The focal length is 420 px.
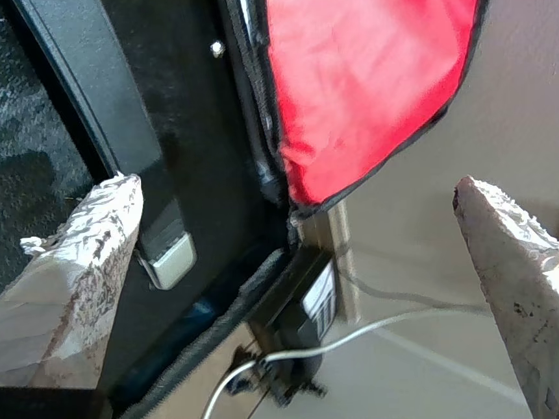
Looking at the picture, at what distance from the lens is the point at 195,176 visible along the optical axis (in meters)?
0.235

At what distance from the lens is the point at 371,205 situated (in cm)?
56.4

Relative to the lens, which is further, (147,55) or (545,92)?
(545,92)

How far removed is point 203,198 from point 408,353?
621 millimetres

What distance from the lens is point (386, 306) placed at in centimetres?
71.9

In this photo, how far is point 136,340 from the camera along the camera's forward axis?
0.240 metres

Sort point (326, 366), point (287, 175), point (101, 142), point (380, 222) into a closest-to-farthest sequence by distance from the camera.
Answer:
point (101, 142), point (287, 175), point (380, 222), point (326, 366)

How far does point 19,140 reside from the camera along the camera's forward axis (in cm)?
15.8

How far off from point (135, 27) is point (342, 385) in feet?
2.263

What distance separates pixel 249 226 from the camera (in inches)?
11.46

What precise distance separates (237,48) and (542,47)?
0.790 ft

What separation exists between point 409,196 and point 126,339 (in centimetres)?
37.9

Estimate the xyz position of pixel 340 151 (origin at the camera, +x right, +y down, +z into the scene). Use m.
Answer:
(0.044, -0.042, 0.305)

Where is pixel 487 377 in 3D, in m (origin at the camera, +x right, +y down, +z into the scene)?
(0.335, 0.273, 0.675)

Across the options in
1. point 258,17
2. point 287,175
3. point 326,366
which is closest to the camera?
point 258,17

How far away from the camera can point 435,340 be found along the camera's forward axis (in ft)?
2.311

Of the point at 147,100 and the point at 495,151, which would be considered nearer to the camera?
the point at 147,100

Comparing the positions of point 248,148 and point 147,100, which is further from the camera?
point 248,148

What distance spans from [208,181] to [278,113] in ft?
0.203

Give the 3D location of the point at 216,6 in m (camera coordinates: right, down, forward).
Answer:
(-0.033, -0.104, 0.214)

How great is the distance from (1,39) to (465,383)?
2.469 feet

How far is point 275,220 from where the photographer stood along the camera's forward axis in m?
0.307

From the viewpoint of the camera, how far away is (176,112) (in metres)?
0.212
